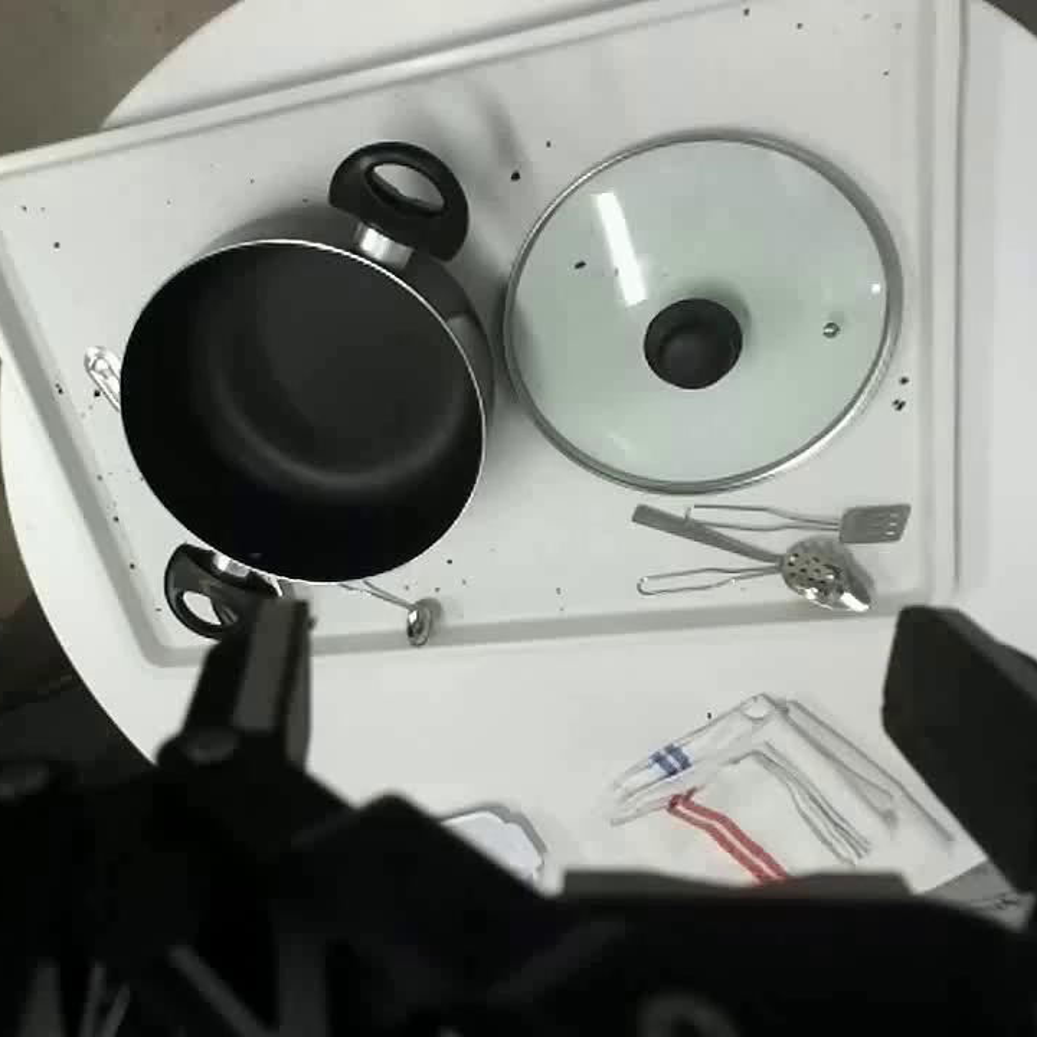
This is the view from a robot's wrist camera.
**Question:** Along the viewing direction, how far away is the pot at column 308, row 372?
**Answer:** about 78.4 cm

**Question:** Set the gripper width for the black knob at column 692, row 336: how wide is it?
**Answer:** about 5.9 cm

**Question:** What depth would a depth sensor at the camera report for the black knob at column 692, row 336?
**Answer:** about 64.6 cm

